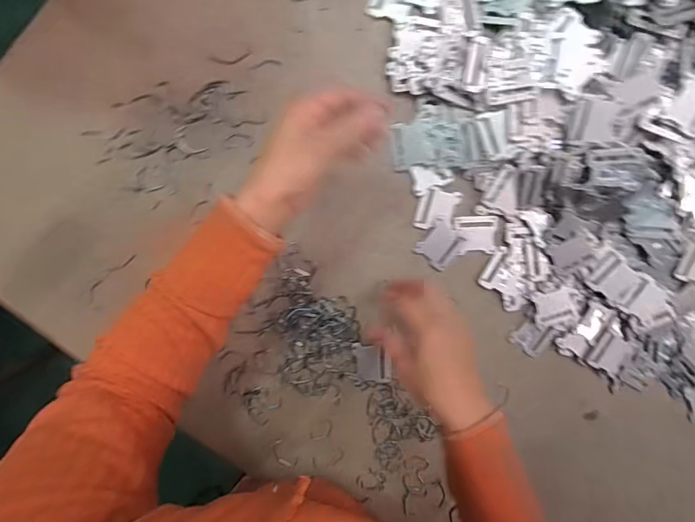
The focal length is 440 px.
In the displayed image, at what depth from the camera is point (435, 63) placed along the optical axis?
1.463 feet

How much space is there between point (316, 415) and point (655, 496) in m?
0.48

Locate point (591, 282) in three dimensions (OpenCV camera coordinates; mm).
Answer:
(284, 25, 513)

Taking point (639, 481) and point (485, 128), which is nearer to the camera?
point (485, 128)

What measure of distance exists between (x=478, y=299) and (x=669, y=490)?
1.296 ft

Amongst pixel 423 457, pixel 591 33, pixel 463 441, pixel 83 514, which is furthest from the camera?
pixel 423 457

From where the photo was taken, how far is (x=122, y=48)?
1.429 ft

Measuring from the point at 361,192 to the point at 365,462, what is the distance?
326mm

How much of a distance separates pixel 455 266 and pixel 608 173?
18.5cm

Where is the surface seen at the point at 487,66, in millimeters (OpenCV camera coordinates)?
(137, -189, 431)

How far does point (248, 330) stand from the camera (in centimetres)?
49.5

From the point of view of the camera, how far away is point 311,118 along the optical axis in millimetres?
337

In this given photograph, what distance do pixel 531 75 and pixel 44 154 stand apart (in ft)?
1.61

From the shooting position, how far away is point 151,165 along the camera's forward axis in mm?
459

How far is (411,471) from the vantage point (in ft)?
1.80

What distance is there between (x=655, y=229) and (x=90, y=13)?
63.2 centimetres

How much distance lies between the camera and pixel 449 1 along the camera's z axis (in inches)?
18.03

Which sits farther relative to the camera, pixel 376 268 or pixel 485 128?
pixel 376 268

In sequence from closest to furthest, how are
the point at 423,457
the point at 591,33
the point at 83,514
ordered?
the point at 83,514 < the point at 591,33 < the point at 423,457

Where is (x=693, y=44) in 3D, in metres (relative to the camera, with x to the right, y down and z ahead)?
(0.344, -0.216, 0.440)

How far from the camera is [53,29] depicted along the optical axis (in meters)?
0.43

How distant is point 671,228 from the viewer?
1.613 ft

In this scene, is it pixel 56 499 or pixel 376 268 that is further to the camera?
pixel 376 268
